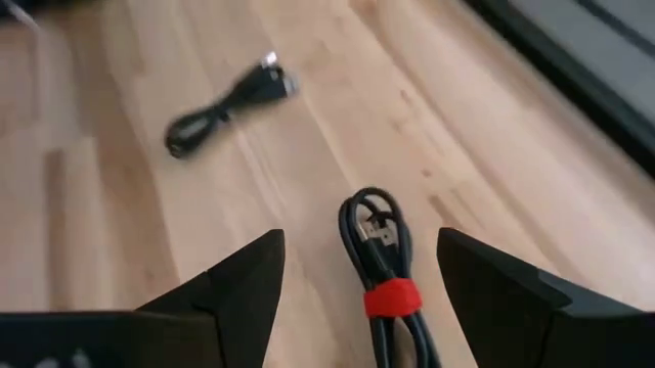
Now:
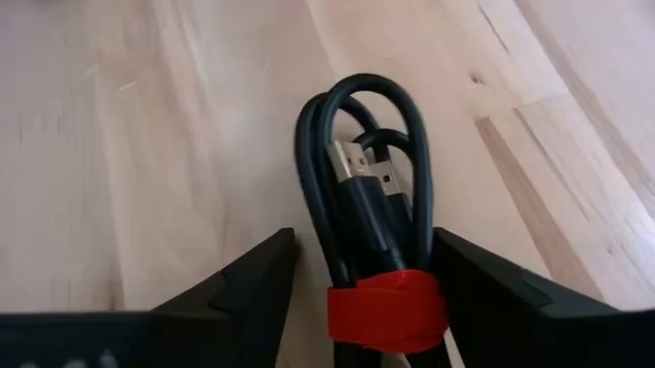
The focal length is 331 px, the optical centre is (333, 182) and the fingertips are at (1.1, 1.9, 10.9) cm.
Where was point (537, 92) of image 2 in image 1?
[462, 176]
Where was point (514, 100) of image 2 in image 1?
[449, 183]
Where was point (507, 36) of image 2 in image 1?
[441, 145]
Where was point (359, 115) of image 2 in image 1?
[366, 207]
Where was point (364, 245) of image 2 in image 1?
[377, 269]
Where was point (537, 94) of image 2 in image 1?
[463, 178]
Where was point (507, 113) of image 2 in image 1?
[446, 192]
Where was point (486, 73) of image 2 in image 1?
[431, 169]
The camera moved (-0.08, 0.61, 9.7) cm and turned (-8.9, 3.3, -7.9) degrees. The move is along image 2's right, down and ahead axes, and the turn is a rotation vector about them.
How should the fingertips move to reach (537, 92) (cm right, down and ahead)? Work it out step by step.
In image 1: (462, 176)
Lens distortion: small
With the camera's turn undone = (462, 176) rotated by (8.9, -3.3, 7.9) degrees = (445, 141)
Disparity in x = 445 - 537 = -92 px
Pixels from centre = 445 - 333 = 112 px
Depth = (focal length · move right - pixels from centre · move ahead) / disparity = (331 · (-0.08) - 112 · 9.7) / (-92) = (-26.48 - 1086.4) / (-92) = -1112.88 / (-92) = 12.1 cm
Right of the camera = (x - centre x) · depth / focal length = (537 - 333) · 12.1 / 331 = 7.5 cm
Down from the camera = (y - centre y) · depth / focal length = (92 - 182) · 12.1 / 331 = -3.3 cm
Offset = (right, down, depth) - fingertips = (7.5, -3.3, 12.1) - (1.1, 1.9, 10.9) = (6.4, -5.2, 1.2) cm
Between the fingers? no
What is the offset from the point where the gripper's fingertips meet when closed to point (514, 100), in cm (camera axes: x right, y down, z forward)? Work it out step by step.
In image 1: (449, 183)
Lens distortion: small
With the camera's turn undone = (449, 183) rotated by (8.9, -3.3, 7.9) degrees = (431, 146)
Disparity in x = 431 - 514 = -83 px
Pixels from centre = 431 - 333 = 98 px
Depth = (focal length · move right - pixels from centre · move ahead) / disparity = (331 · (-0.08) - 98 · 9.7) / (-83) = (-26.48 - 950.6) / (-83) = -977.08 / (-83) = 11.8 cm
Right of the camera = (x - centre x) · depth / focal length = (514 - 333) · 11.8 / 331 = 6.5 cm
Down from the camera = (y - centre y) · depth / focal length = (100 - 182) · 11.8 / 331 = -2.9 cm
Offset = (right, down, depth) - fingertips = (6.5, -2.9, 11.8) - (1.1, 1.9, 10.9) = (5.4, -4.8, 0.9) cm
Between the fingers? no
